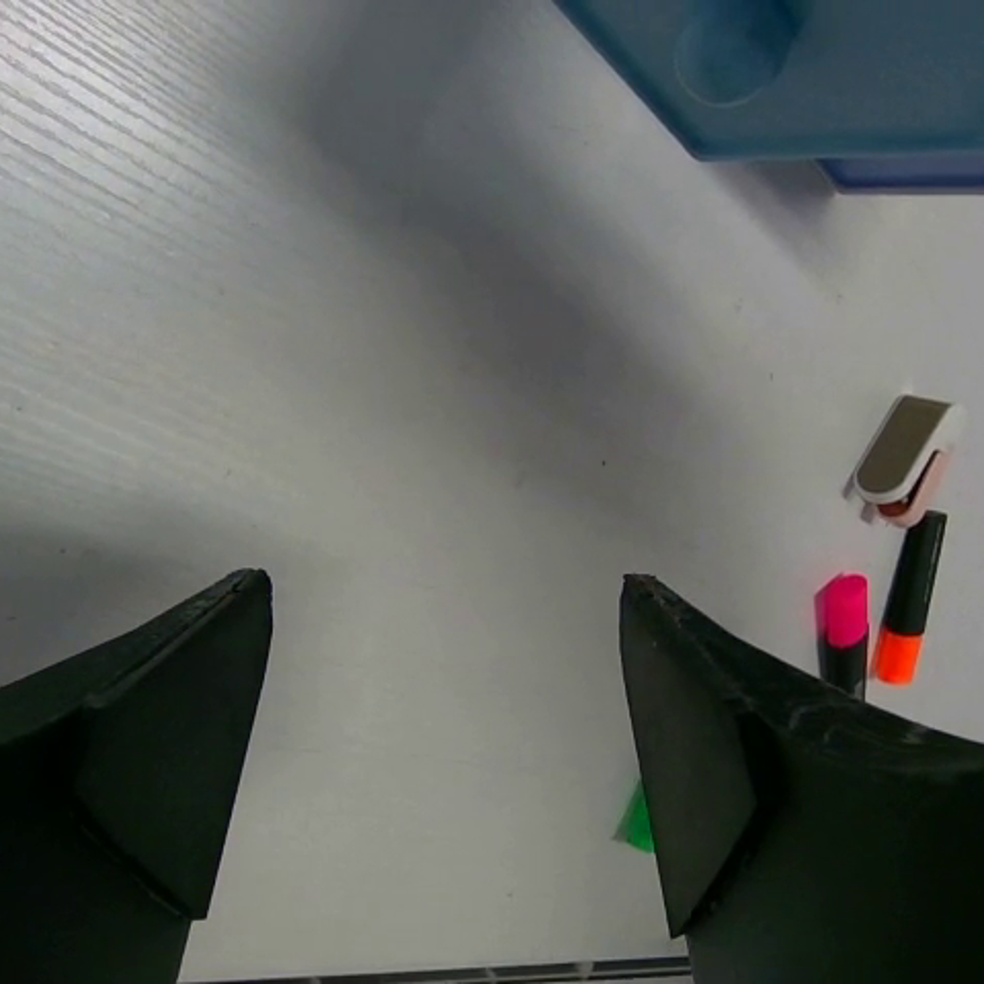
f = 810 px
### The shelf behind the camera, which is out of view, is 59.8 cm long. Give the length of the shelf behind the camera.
59.8 cm

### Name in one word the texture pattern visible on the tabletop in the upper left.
Woodgrain

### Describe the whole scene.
Two dark gripper fingers reach over a pale tabletop that is mostly bare in the middle. On the right lie a black item with a pink end, a black item with an orange end, and a small white and tan object, while a green item is partly hidden by the right finger. Part of a blue object shows in the top right corner.

### The orange highlighter at [907, 595] sideways from the fingers: how far (mm)?
right: 259mm

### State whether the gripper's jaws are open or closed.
Open

